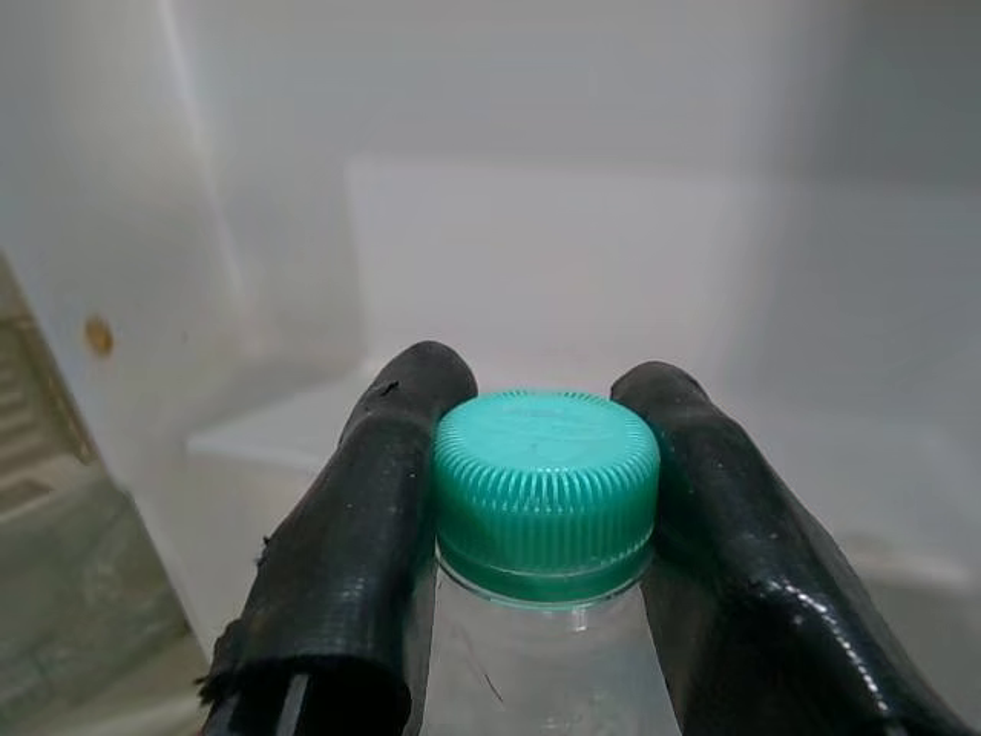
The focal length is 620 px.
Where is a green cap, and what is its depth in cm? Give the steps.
Location: (546, 474)
Edges: (437, 496), (655, 496)
Apparent span = 655 - 437 = 218 px
Physical span: about 2.5 cm
Depth = focal length * physical span / apparent span = 620 * 2.5 / 218 = 7.1 cm
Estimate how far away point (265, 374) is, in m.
0.282
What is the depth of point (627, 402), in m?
0.090
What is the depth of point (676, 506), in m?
0.071
